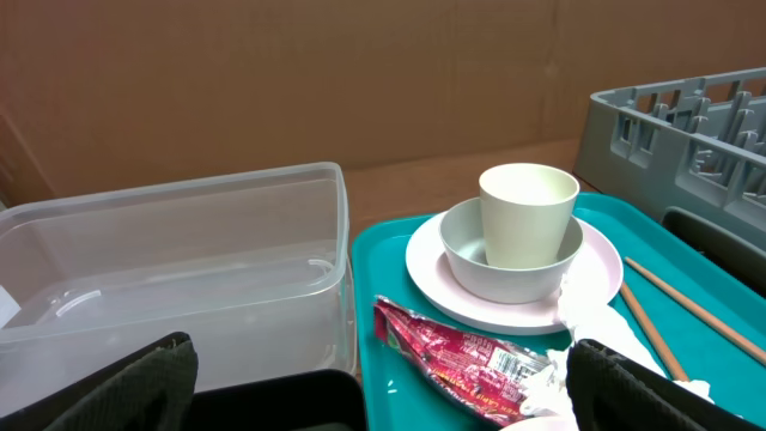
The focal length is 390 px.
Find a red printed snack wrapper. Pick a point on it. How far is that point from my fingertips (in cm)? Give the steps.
Where the fingertips would meet: at (380, 354), depth ~ 9.5 cm
Red printed snack wrapper: at (476, 365), depth ~ 25.9 cm
Forward = object depth - fingertip depth = 25.9 - 9.5 = 16.4 cm
Right of the fingertips ~ 6.3 cm
Down from the fingertips ~ 6.6 cm
Distance = sqrt(forward**2 + right**2 + down**2) = sqrt(16.4**2 + 6.3**2 + 6.6**2) = 18.8 cm
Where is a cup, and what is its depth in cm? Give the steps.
Location: (530, 190)
Edge pixels: (481, 216), (570, 216)
Size in pixels = 570 - 481 = 89 px
Real size ~ 6.8 cm
Depth = focal length * real size / size in pixels = 390 * 6.8 / 89 = 29.8 cm
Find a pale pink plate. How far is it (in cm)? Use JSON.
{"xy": [594, 275], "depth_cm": 33.2}
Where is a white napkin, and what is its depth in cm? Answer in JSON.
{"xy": [594, 322], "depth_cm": 26.2}
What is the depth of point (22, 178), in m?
0.575
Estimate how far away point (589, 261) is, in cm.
34.7
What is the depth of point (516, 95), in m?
0.589
